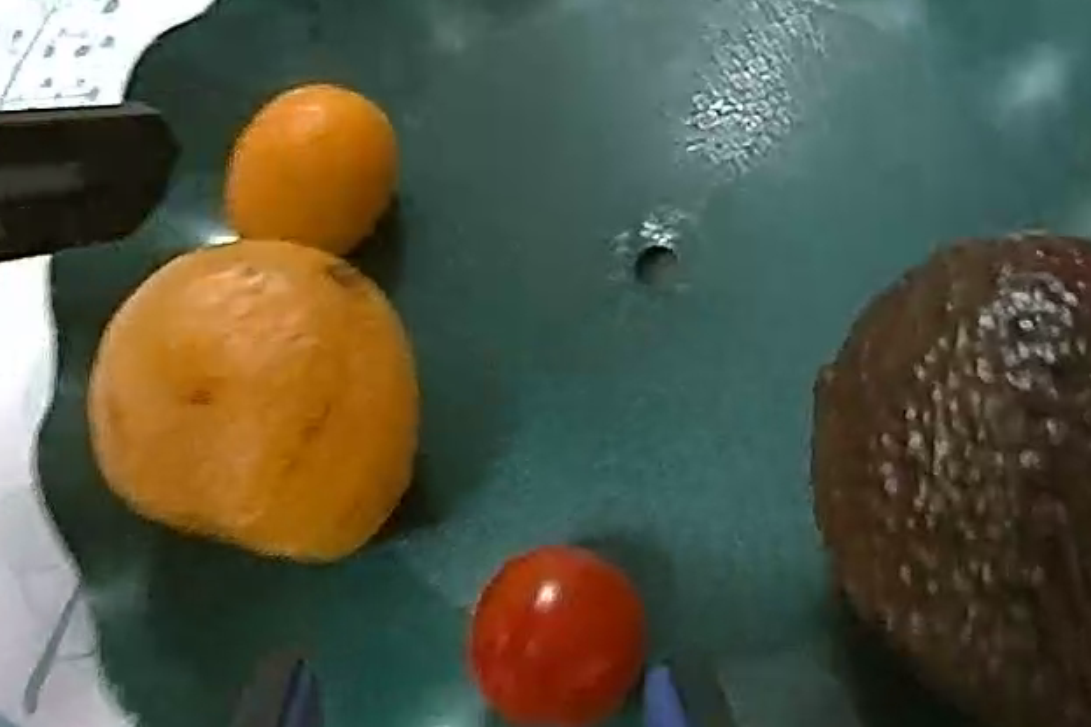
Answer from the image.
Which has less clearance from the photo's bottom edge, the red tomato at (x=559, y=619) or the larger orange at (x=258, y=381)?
the red tomato
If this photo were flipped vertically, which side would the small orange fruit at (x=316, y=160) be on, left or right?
left
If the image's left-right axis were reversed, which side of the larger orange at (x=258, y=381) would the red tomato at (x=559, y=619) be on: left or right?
left
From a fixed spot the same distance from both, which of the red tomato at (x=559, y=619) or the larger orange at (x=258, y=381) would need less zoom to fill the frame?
the larger orange
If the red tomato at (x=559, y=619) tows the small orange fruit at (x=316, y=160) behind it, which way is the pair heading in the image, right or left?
right
